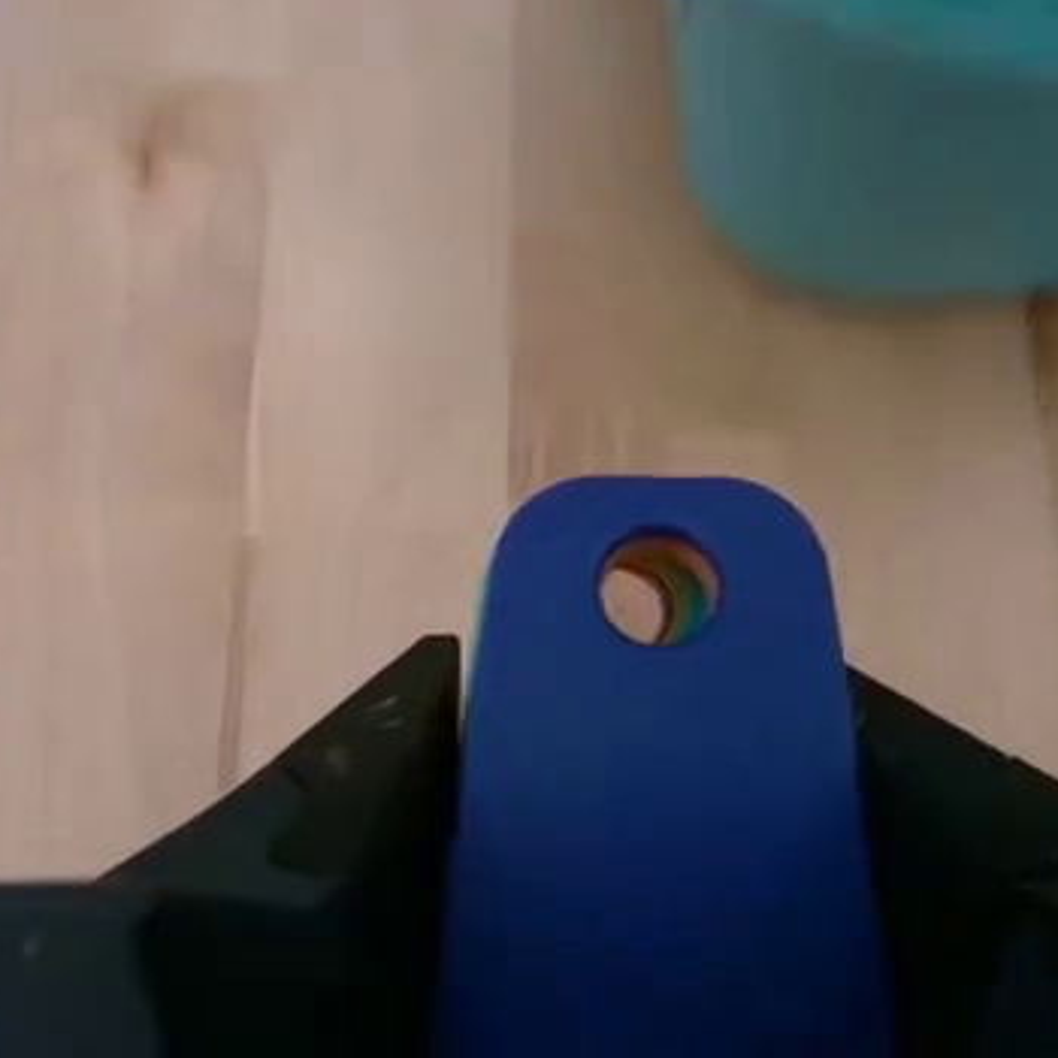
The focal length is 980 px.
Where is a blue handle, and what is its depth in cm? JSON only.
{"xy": [660, 866], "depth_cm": 7.4}
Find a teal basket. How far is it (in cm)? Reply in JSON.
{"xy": [974, 131], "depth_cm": 11.4}
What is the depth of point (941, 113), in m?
0.11
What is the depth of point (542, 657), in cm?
8.1
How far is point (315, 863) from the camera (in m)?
0.06
